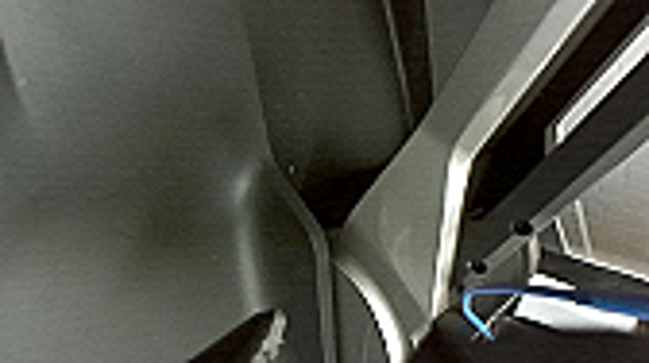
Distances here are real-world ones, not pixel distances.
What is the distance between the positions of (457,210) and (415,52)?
0.23m

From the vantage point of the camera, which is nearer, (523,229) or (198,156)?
(523,229)

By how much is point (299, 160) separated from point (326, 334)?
13.5 centimetres

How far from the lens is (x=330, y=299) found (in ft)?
0.74

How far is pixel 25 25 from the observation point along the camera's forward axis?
156mm

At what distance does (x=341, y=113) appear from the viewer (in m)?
0.31

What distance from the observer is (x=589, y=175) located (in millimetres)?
140

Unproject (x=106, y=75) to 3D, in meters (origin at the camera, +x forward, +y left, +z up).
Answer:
(0.177, 0.109, 0.059)

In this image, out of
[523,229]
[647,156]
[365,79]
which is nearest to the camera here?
[523,229]

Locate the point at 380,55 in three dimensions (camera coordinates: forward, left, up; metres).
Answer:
(0.341, -0.060, 0.133)

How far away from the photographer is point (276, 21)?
274mm

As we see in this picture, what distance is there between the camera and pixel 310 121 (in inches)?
11.52

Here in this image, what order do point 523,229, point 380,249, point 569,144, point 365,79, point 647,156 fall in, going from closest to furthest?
point 569,144 → point 523,229 → point 380,249 → point 365,79 → point 647,156

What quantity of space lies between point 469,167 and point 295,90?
0.16 m

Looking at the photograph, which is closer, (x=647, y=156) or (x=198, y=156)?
(x=198, y=156)

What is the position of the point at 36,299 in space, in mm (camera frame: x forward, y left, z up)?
(167, 137, -53)

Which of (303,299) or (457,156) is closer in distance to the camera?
(457,156)

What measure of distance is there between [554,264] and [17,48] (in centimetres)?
104.6

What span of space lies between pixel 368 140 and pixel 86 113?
23.2 cm

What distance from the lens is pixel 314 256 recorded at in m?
0.21

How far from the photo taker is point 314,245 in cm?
21.3

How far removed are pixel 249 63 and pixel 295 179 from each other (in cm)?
9.8

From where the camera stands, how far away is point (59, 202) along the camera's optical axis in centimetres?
17.0
